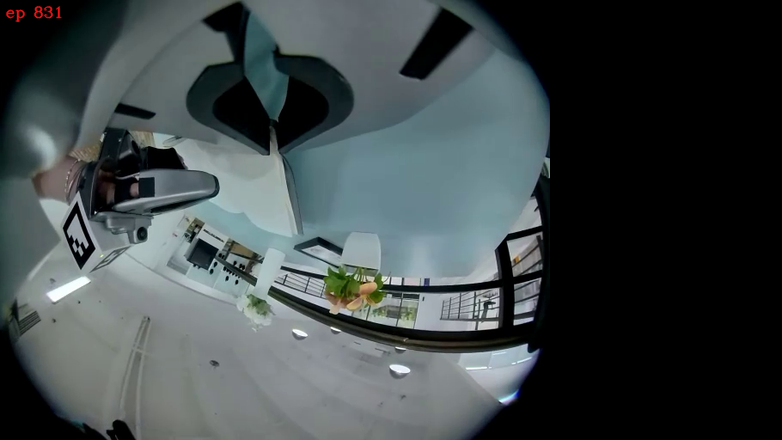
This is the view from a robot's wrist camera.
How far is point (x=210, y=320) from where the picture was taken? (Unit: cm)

Around 295 centimetres.

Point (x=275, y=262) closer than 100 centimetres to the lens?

Yes

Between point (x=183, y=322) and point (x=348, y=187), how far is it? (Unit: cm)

Looks like 455 centimetres.

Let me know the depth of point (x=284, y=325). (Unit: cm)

Close to 421 centimetres.

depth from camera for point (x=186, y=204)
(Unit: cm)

13 centimetres.

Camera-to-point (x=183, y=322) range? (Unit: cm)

Approximately 251 centimetres.

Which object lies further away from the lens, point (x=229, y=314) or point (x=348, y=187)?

Point (x=229, y=314), it's more distant.

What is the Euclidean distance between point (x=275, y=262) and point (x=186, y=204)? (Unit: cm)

53 centimetres

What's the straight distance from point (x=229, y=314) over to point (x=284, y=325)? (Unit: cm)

It comes to 231 centimetres.

